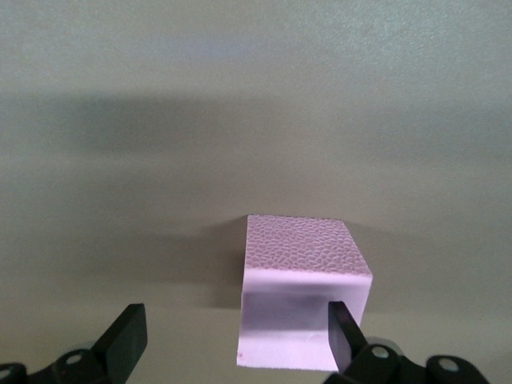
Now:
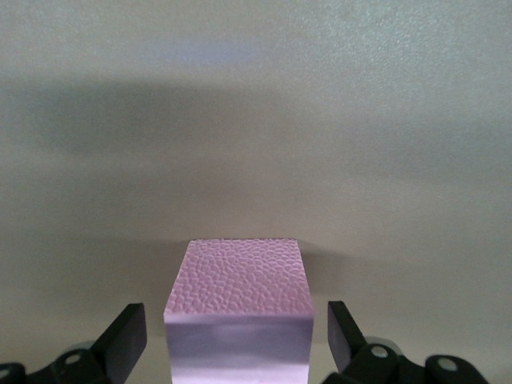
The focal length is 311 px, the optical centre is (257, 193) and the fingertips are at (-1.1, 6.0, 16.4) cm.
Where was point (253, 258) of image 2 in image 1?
[308, 232]
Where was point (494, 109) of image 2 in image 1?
[502, 102]
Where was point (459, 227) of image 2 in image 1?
[477, 209]
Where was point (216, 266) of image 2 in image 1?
[278, 236]
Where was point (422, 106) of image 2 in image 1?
[436, 104]
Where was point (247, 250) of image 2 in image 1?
[301, 225]
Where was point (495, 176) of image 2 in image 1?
[507, 161]
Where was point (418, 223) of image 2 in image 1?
[440, 207]
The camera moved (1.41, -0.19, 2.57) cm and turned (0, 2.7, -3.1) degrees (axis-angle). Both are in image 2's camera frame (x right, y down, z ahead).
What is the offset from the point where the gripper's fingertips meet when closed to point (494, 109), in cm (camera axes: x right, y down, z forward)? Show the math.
Same point in image 1: (502, 102)
Lens distortion: small, but the point shifts too little to triangulate reliably
Depth ≈ 14.8 cm
Right of the camera ≈ 11.4 cm
Down from the camera ≈ -4.1 cm
Offset = (right, down, depth) - fingertips = (11.4, -4.1, 14.8) - (-1.1, 6.0, 16.4) = (12.5, -10.1, -1.6) cm
Between the fingers? no
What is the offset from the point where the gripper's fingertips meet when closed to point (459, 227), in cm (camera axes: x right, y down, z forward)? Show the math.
Same point in image 1: (477, 209)
Lens distortion: small
Corrected for the turn = (477, 209) rotated by (0, -2.7, 3.1) degrees = (455, 220)
Disparity in y = 220 - 227 = -7 px, too small to triangulate
Depth ≈ 17.1 cm
Right of the camera = (x - centre x) × depth / focal length = (459 - 257) × 17.1 / 311 = 11.1 cm
Down from the camera = (y - centre y) × depth / focal length = (227 - 193) × 17.1 / 311 = 1.9 cm
Offset = (right, down, depth) - fingertips = (11.1, 1.9, 17.1) - (-1.1, 6.0, 16.4) = (12.2, -4.1, 0.7) cm
Between the fingers? no
